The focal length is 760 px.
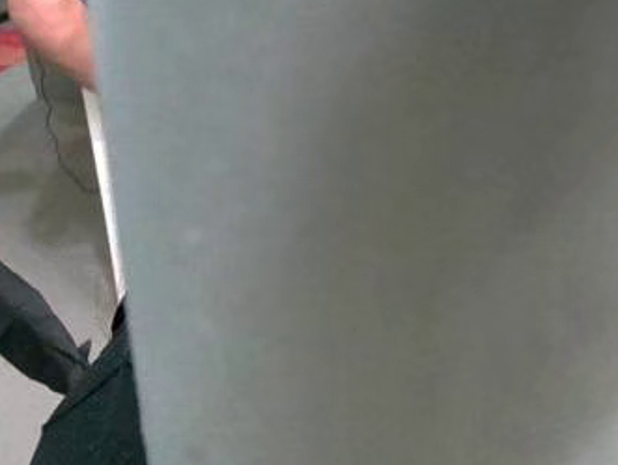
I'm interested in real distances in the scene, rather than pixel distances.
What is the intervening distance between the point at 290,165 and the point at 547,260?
0.056 ft

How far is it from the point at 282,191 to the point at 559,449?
0.089 feet

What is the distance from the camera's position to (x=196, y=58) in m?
0.05

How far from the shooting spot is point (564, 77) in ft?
0.14

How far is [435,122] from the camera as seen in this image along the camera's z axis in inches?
1.73

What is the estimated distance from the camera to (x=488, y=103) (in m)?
0.04

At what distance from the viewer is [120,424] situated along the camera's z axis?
7.1 cm

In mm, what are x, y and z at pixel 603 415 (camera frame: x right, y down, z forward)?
(20, 13, 54)

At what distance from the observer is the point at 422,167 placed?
0.04 metres

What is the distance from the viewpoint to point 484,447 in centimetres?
5.4

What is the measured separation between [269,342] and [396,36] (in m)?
0.02

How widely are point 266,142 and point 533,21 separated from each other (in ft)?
0.06

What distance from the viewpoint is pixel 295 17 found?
0.04 m

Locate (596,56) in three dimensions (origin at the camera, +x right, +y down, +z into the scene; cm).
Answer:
(1.6, -1.0, 4.2)

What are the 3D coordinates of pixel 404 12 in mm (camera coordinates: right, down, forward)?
(5, -12, 42)

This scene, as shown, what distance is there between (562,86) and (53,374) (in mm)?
221

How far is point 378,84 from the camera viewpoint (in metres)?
0.04

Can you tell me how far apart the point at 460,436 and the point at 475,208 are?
0.02m
